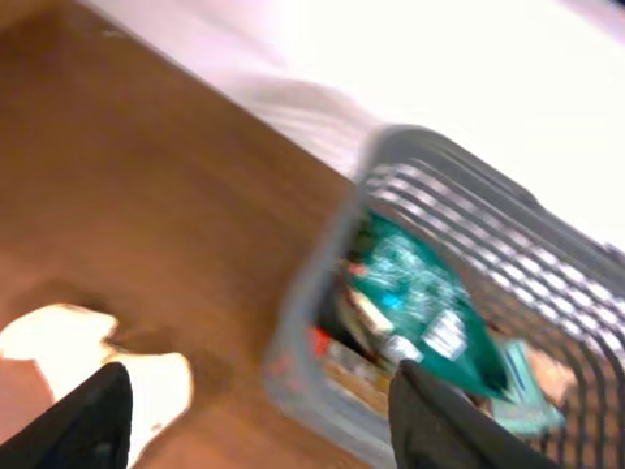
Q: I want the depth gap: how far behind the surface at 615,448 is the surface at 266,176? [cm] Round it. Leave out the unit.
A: 20
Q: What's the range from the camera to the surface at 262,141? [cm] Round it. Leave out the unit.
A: 72
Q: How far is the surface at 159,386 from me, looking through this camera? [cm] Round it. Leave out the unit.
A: 46
